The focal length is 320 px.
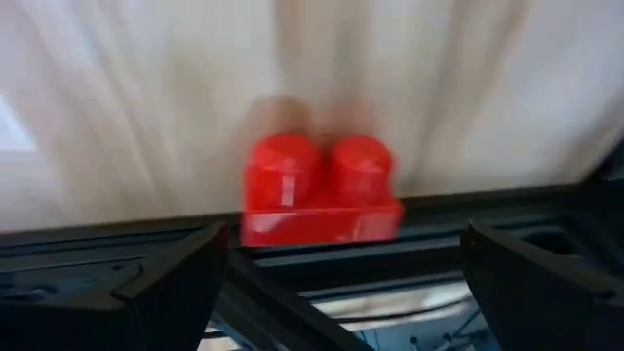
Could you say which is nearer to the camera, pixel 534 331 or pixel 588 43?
pixel 534 331

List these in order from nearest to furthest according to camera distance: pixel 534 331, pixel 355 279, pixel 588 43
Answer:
pixel 534 331 < pixel 588 43 < pixel 355 279

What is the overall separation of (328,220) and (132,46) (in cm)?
9.0

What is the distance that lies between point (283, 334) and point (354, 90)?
9.9cm

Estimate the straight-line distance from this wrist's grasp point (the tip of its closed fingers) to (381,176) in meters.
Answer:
0.03

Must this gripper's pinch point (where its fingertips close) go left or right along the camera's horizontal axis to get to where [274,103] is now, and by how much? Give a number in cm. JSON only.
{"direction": "left", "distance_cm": 2.6}

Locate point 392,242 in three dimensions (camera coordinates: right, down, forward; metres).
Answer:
(0.041, 0.033, 0.165)

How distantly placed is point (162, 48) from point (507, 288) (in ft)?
0.40

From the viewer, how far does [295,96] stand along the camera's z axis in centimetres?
12.1

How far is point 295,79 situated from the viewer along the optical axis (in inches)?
4.58

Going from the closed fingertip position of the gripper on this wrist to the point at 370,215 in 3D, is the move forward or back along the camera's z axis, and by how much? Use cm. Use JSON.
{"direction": "forward", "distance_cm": 1.8}

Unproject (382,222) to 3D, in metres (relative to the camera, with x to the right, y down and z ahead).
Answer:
(0.028, 0.018, 0.131)

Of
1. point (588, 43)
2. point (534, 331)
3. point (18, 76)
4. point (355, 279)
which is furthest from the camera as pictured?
point (355, 279)

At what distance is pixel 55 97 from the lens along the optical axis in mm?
106

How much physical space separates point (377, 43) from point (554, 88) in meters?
0.09

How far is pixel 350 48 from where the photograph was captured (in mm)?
112

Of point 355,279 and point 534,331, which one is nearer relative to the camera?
point 534,331

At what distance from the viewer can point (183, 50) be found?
10.3 centimetres

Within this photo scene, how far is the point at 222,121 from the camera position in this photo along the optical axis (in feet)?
0.41

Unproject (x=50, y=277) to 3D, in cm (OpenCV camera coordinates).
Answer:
(-11.4, 4.3, 13.5)

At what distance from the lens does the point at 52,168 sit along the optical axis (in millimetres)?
125

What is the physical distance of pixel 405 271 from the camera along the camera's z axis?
7.91 inches

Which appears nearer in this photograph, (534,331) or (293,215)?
(534,331)

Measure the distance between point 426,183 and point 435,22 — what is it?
3.39 inches

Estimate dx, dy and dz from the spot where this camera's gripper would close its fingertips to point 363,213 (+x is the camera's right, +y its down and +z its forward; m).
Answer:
(0.009, -0.005, 0.017)

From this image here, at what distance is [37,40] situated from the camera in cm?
9.3

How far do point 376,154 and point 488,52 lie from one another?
0.06 m
